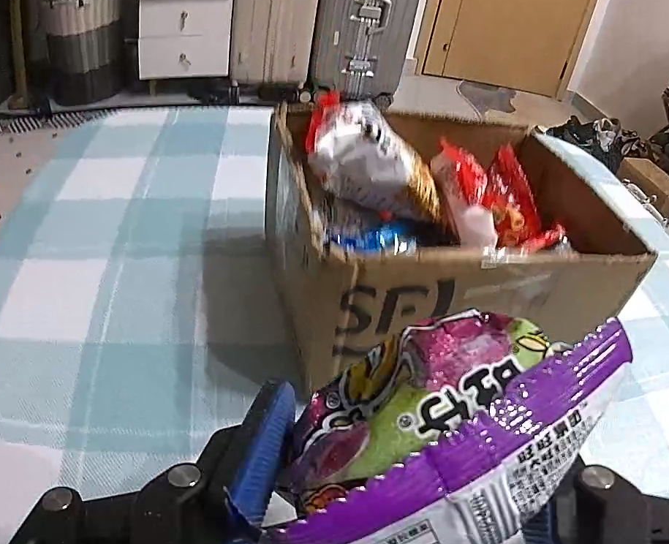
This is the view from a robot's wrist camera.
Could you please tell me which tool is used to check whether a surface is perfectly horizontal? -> A spirit level
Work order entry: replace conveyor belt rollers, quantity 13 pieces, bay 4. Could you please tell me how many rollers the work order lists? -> 13 pieces
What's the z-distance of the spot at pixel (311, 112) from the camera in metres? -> Along the camera's viewing axis, the spot at pixel (311, 112) is 0.286m out.
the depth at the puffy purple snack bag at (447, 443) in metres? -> From the viewpoint of this photo, the puffy purple snack bag at (447, 443) is 0.075m away.
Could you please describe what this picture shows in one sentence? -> A gripper holds a colourful snack bag in front of an open cardboard box of packaged snacks on a cloth-covered table.
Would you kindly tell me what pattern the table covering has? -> Blue and white checks
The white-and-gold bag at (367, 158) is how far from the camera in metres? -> From the look of it, the white-and-gold bag at (367, 158) is 0.244m from the camera.
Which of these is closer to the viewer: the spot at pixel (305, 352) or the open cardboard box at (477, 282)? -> In this photo, of the spot at pixel (305, 352) and the open cardboard box at (477, 282), the one closer to the camera is the open cardboard box at (477, 282).
